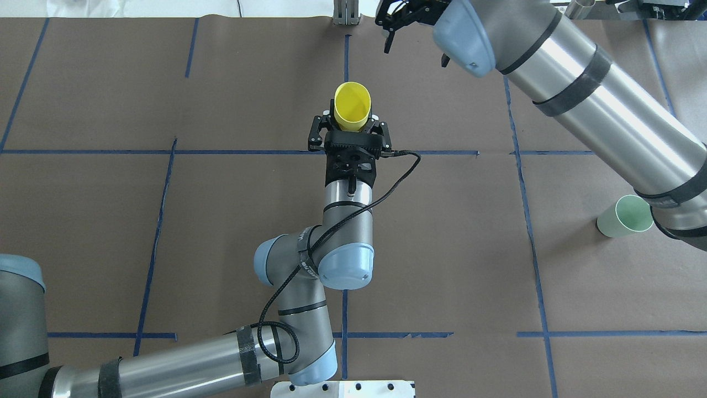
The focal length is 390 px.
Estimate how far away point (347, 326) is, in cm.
76.4
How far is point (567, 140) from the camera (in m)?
0.911
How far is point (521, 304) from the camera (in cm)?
78.1
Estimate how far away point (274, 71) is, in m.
0.977
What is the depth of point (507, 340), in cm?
75.7
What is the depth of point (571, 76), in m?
0.370
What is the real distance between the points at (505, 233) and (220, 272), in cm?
60.6
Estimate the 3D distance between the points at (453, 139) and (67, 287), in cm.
88.6
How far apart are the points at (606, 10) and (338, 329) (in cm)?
113.8
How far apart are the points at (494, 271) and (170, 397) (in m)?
0.616
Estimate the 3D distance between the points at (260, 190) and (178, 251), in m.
0.212
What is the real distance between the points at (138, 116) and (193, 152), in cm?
17.7
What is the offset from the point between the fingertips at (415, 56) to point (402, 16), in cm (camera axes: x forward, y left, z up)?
-6.3, 2.7, 3.1
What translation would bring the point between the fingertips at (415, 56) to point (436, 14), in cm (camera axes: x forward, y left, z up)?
-7.6, -1.7, 2.8
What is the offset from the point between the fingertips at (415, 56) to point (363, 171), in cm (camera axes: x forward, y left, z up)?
-0.2, 8.0, -17.8
